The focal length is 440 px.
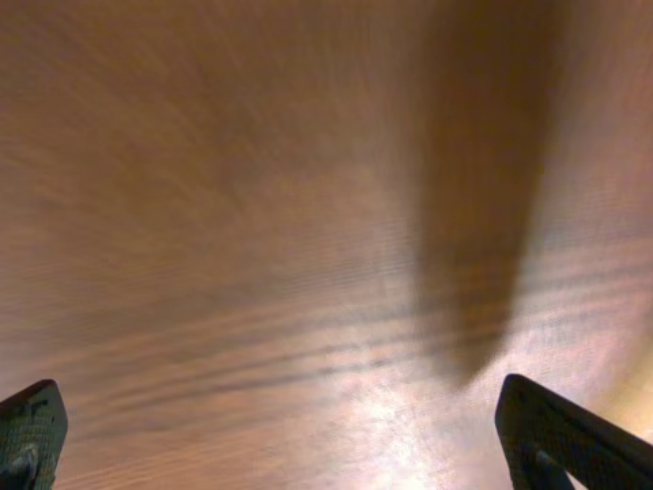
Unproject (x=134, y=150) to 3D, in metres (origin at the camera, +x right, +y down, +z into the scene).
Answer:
(-0.059, -0.029, 0.131)

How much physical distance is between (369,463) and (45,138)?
18.3cm

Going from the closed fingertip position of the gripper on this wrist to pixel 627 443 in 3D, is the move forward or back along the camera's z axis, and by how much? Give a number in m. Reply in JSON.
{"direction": "back", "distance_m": 0.026}

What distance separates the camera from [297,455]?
0.185 metres

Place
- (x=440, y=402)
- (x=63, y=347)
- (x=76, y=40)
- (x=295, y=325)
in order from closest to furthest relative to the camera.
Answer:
1. (x=76, y=40)
2. (x=63, y=347)
3. (x=295, y=325)
4. (x=440, y=402)

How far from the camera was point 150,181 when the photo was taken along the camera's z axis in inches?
5.31

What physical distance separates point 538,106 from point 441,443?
154mm

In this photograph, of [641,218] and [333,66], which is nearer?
[333,66]

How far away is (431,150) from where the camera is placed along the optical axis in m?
0.169

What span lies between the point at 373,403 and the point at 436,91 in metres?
0.128

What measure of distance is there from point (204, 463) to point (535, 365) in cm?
15.9

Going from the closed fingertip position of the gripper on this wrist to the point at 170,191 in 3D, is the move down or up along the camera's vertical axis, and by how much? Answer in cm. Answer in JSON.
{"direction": "up", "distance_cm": 5.1}

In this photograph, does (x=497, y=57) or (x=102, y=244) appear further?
(x=497, y=57)

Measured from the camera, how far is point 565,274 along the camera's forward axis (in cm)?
21.2

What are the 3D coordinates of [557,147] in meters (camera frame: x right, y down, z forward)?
(0.094, -0.040, 0.190)

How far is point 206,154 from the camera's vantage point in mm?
139

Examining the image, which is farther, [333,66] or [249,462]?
[249,462]

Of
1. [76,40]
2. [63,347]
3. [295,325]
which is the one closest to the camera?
[76,40]

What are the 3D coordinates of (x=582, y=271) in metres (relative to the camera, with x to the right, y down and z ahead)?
(0.118, 0.012, 0.215)

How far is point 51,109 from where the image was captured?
4.70 inches

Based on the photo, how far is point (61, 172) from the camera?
0.125 metres

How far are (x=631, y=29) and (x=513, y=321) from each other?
5.04 inches

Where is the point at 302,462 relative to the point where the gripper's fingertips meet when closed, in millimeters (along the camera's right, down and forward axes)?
(0, 58, 92)

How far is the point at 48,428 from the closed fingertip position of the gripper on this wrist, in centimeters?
4.8

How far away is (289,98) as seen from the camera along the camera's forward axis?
0.144 metres

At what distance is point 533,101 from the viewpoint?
0.179 m
